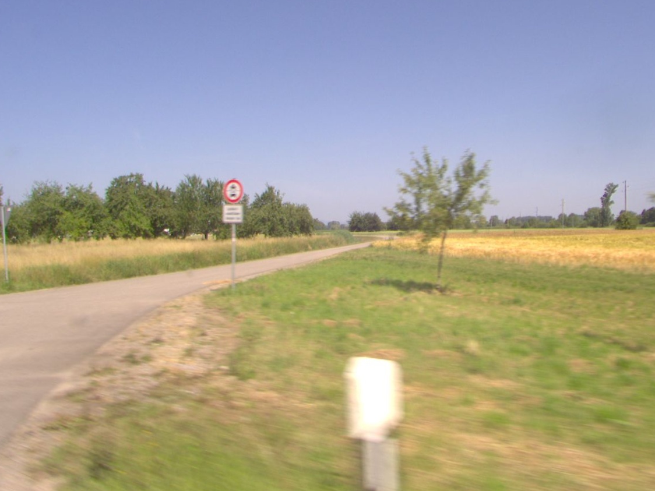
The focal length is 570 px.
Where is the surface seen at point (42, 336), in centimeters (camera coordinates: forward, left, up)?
(936, 447, -137)

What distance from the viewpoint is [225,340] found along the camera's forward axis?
8974 mm

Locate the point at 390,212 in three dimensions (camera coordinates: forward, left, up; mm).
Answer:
(17795, -1982, 987)

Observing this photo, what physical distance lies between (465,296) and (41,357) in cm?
1333

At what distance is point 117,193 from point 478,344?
72.2m

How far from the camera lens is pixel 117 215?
7433cm

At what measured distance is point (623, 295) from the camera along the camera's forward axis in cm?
1759

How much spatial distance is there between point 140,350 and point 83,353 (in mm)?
701

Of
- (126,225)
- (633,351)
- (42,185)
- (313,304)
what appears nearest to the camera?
(633,351)

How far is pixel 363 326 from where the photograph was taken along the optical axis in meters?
10.7

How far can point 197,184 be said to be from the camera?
248ft

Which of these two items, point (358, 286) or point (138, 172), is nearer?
point (358, 286)

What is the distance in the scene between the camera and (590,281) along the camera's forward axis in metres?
21.3

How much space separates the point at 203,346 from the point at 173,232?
242ft

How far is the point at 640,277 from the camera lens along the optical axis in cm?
2132

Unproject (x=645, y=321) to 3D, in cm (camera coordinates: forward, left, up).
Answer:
(1421, -818, -188)

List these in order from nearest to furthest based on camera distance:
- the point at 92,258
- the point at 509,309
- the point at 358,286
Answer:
the point at 509,309
the point at 358,286
the point at 92,258

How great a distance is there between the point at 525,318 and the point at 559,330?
1.62 meters

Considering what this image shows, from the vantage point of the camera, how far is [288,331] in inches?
374

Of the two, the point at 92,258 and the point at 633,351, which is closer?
the point at 633,351

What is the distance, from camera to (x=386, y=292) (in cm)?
1737

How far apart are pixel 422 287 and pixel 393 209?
3452 millimetres
